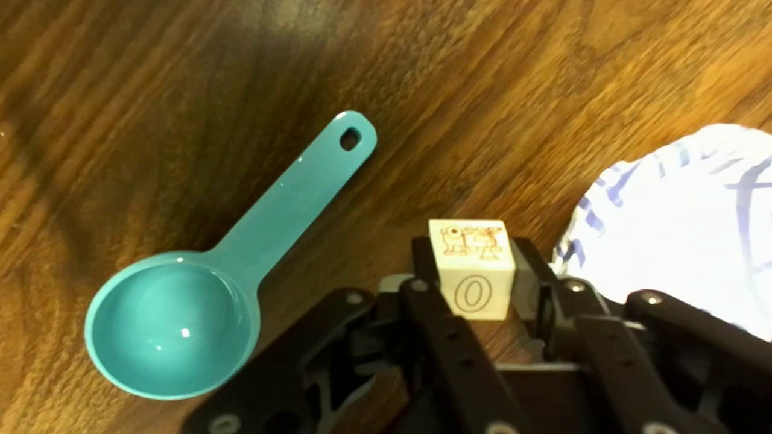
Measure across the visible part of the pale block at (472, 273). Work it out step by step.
Actual size ≈ 3.7 cm
Endpoints: (472, 220), (472, 319)
Size in the image = 319 - 220 = 99 px
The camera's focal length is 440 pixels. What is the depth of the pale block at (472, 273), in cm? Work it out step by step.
Depth = focal length · actual size / size in the image = 440 · 3.7 / 99 = 16.4 cm
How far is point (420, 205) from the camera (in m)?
0.213
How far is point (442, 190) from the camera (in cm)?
21.2
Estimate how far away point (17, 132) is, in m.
0.171
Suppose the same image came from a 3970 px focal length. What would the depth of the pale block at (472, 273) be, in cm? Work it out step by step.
Depth = focal length · actual size / size in the image = 3970 · 3.7 / 99 = 148.4 cm
